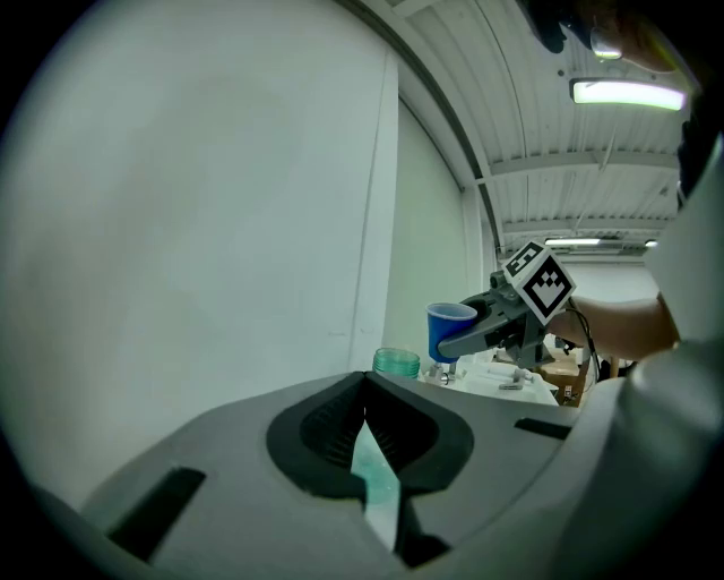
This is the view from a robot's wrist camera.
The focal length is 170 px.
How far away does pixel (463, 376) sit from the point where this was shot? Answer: 0.677 meters
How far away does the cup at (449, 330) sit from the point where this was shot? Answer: 0.203 meters
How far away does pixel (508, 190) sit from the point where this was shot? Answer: 1.827 meters
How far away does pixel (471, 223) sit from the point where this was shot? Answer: 1.632 meters
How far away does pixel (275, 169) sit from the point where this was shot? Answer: 0.208 meters
